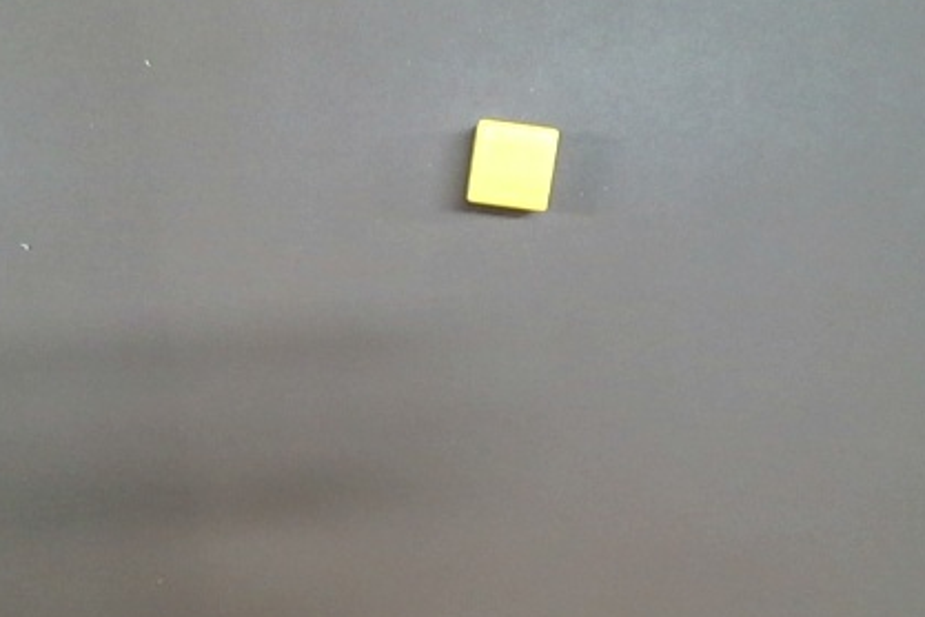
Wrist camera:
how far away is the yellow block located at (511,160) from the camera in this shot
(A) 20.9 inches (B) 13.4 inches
A
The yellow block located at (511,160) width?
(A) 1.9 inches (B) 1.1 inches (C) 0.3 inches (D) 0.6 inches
A
